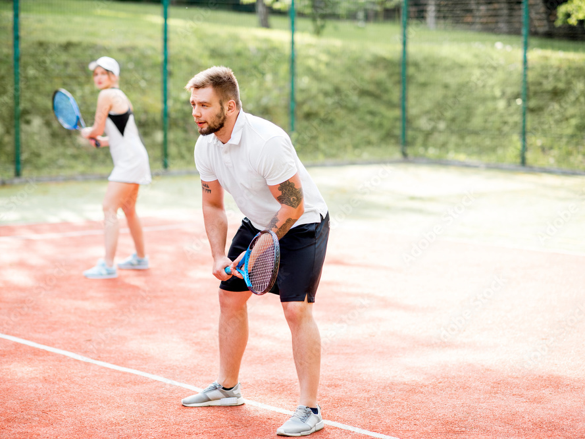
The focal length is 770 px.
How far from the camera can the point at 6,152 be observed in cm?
1503

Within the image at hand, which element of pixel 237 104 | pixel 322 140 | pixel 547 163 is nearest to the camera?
pixel 237 104

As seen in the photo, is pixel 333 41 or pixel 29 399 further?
pixel 333 41

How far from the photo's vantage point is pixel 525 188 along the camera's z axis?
12.7 metres

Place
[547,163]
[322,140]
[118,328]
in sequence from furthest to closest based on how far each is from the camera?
[322,140]
[547,163]
[118,328]

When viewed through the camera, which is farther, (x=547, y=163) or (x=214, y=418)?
(x=547, y=163)

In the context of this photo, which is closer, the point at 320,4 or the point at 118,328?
the point at 118,328

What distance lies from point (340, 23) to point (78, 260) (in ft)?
44.4

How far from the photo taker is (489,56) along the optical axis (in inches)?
783

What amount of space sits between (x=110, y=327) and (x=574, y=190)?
30.3 ft

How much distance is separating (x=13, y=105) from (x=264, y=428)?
13128 mm

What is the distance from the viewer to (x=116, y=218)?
6936mm

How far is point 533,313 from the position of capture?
5.85 meters

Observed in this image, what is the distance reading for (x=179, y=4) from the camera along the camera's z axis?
22.2m

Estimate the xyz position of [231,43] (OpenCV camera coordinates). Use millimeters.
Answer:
(-1561, -4545, 19731)

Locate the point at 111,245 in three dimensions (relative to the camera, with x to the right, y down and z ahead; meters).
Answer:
(-1.61, 0.23, 6.82)

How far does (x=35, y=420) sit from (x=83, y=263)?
369cm

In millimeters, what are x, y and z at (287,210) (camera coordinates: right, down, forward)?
(-25, -41, 3691)

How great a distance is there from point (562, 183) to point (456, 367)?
371 inches

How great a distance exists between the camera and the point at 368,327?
5.55 metres

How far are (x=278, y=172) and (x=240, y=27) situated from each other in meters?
17.7

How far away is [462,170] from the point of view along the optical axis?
1526cm

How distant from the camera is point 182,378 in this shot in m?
4.48
